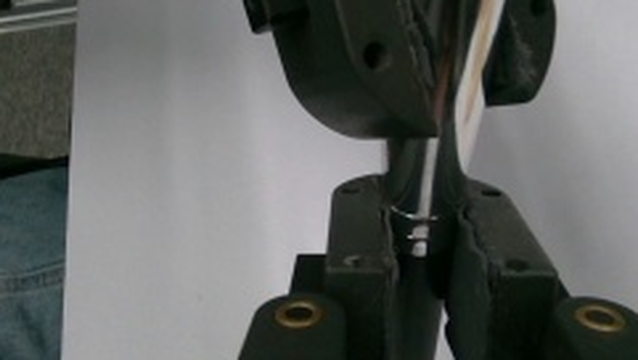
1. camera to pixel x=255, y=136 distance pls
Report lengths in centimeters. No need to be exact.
Depth: 23 cm.
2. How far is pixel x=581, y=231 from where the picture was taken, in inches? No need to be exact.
The depth is 8 in.
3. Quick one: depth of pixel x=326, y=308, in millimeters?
That's 71 mm.
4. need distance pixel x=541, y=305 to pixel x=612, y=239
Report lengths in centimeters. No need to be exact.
Just about 14 cm.
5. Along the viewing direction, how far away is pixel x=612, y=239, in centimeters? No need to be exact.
Roughly 19 cm from the viewpoint.
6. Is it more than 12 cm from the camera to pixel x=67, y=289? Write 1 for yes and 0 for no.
1
